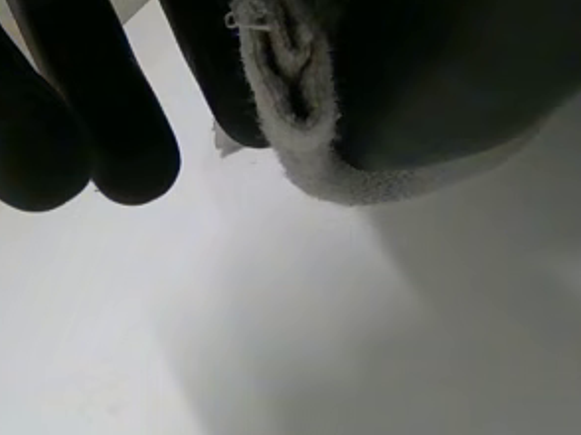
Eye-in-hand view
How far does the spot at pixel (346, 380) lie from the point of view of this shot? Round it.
0.20 m
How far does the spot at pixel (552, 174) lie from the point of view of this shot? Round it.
0.20 m
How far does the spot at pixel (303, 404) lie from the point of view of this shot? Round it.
0.20 m
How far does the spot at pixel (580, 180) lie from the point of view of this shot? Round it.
0.19 m
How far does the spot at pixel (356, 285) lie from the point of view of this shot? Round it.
0.22 m
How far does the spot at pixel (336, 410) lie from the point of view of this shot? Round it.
0.19 m
